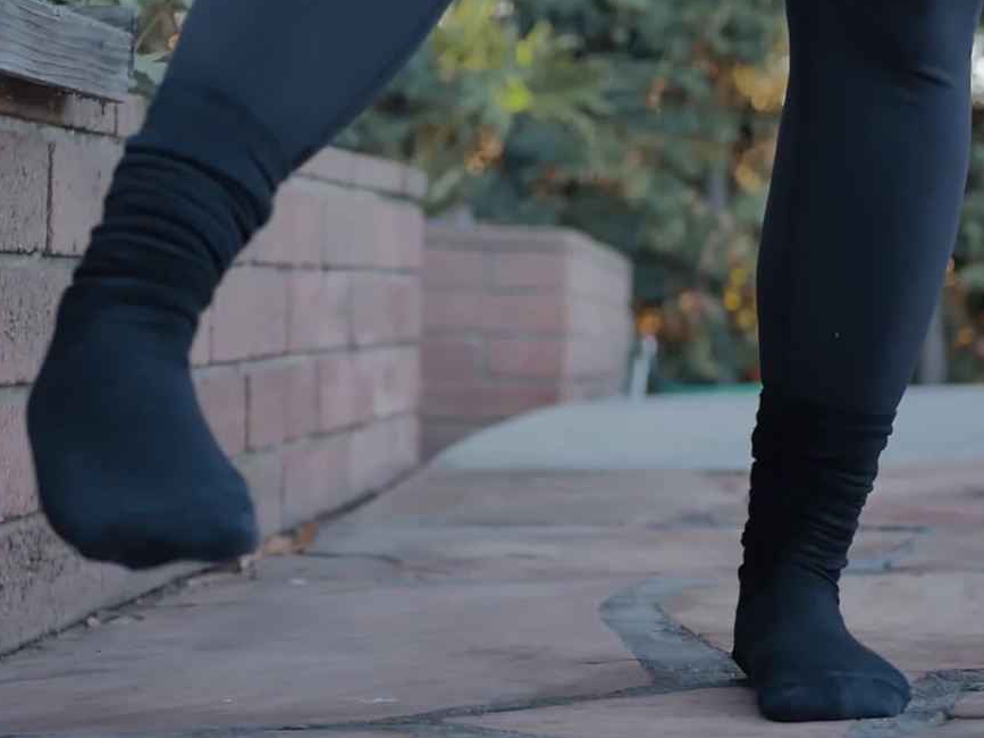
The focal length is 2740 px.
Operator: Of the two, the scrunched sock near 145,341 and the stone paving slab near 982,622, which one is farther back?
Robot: stone paving slab
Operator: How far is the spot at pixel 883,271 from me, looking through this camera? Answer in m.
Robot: 1.7
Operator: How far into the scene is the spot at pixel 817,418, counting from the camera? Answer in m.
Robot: 1.7
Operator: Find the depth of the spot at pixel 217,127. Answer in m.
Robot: 1.4
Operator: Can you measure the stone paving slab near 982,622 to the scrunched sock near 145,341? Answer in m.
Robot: 0.9
